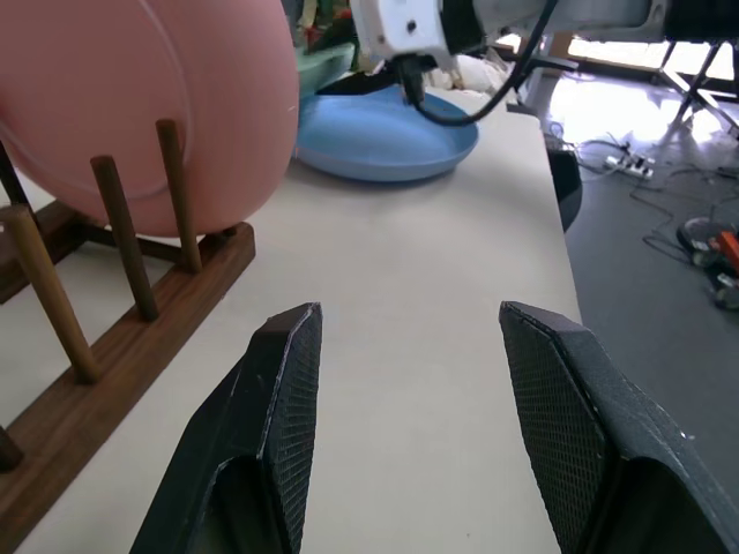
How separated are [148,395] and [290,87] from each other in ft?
0.509

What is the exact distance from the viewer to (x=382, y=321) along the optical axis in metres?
0.260

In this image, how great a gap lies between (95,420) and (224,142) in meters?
0.131

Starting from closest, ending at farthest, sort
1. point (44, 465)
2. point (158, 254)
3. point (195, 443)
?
point (195, 443) → point (44, 465) → point (158, 254)

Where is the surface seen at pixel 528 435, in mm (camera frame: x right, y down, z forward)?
(31, 31, 89)

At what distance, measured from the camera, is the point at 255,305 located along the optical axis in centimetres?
25.9

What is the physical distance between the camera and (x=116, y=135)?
8.75 inches

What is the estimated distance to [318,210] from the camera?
0.343 m

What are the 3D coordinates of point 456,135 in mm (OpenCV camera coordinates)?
(86, -145, 455)

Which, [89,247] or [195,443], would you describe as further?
[89,247]

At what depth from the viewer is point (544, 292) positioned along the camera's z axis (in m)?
0.294

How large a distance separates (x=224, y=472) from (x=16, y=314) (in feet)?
0.793

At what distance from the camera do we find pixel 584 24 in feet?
1.056

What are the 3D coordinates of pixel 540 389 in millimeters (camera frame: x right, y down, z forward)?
(30, 19, 80)

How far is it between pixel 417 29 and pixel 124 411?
0.296m

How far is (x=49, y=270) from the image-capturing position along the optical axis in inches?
6.41

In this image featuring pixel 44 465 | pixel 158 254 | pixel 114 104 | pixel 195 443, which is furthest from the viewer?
pixel 158 254

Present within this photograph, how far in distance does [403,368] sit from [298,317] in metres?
0.154

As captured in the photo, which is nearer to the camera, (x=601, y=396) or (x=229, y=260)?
(x=601, y=396)

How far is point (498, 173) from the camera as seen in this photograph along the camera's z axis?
16.69 inches

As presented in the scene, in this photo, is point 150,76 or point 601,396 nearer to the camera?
point 601,396

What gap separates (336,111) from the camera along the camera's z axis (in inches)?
19.25

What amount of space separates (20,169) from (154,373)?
0.500 ft
